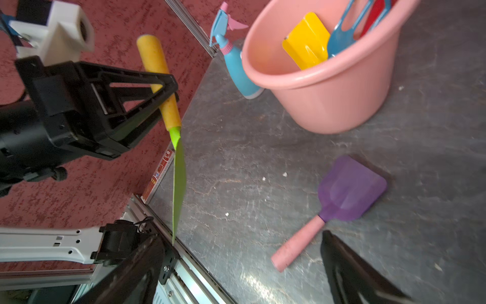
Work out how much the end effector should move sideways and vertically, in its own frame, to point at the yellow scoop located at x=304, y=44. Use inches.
4.7 in right; 4.2 in up
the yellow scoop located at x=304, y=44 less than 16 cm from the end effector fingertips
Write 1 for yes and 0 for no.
0
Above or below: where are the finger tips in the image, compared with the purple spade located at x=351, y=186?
below
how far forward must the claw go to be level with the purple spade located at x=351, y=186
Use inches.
5.9 in
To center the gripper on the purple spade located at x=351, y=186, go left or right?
right
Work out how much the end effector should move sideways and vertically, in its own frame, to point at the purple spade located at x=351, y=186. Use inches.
6.8 in right; 3.1 in down
